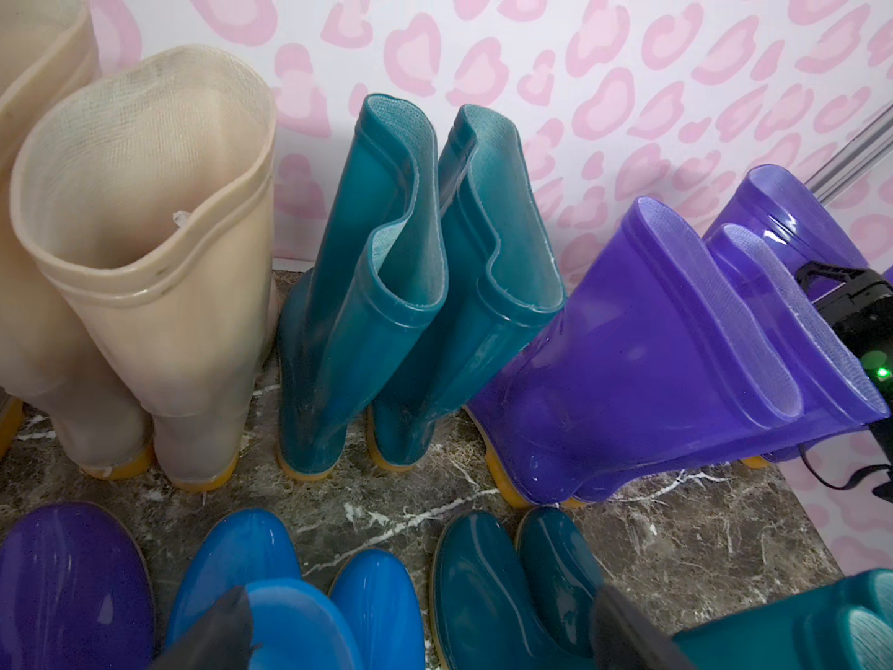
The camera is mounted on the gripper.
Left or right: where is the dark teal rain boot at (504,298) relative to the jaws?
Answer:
right
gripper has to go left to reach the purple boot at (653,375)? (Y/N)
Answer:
N.
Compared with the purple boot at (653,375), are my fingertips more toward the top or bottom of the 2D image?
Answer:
Bottom.
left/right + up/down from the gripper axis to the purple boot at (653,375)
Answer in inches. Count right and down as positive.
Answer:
6.2, 1.6
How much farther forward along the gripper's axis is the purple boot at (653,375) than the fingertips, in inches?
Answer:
7.3
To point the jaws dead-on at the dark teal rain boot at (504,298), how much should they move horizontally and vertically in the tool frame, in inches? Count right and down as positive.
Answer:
1.6, -1.1
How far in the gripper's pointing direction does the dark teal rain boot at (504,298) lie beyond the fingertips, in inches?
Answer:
4.9
